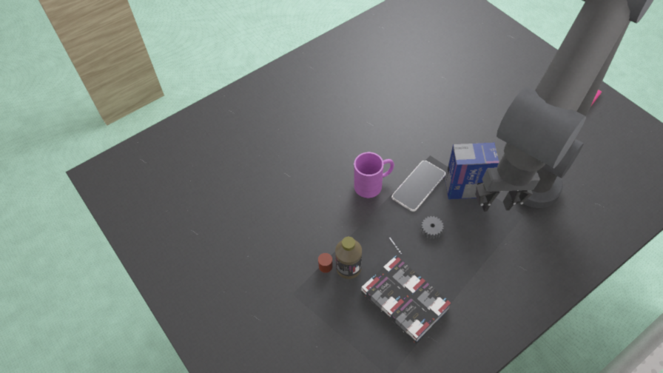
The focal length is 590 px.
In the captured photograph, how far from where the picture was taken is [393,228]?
150.0 cm

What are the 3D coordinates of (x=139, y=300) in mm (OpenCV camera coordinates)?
(-719, 425, 2202)

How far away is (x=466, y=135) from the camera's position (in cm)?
166.1

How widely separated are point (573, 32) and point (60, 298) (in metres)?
2.01

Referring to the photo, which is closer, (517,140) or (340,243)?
(517,140)

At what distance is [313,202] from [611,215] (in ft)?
2.51

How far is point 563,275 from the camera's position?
4.635 feet

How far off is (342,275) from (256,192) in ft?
1.12

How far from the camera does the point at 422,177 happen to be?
5.165 ft

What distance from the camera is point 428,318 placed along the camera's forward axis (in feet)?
4.36

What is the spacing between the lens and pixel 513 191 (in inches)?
43.93

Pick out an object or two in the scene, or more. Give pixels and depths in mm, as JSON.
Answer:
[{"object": "mug", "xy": [370, 166], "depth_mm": 1559}, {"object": "bottle", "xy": [348, 257], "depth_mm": 1347}, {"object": "phone", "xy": [418, 186], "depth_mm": 1560}, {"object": "gear", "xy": [432, 227], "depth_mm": 1497}]

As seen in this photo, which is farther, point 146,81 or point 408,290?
point 146,81

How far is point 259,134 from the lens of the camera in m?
1.69

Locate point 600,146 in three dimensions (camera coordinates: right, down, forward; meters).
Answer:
(0.743, -0.109, 1.625)

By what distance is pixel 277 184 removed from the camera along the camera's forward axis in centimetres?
158.7

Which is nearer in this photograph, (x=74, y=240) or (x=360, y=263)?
(x=360, y=263)

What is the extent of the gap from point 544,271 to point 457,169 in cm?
32.4
